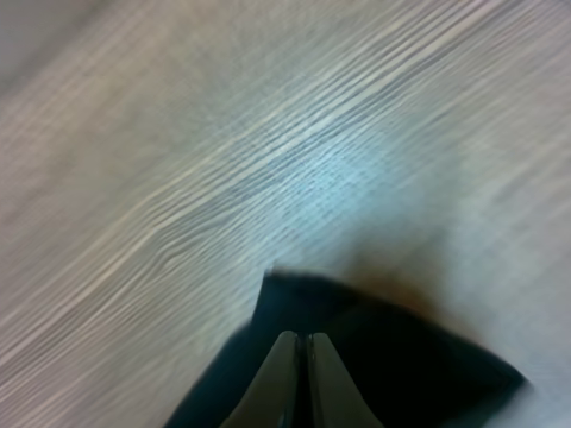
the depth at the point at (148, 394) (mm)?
252
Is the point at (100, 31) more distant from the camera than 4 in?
Yes.
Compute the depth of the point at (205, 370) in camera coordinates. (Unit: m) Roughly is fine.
0.24
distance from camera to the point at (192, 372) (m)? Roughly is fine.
0.25
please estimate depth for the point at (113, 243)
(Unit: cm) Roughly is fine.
26
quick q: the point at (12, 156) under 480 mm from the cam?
Yes.
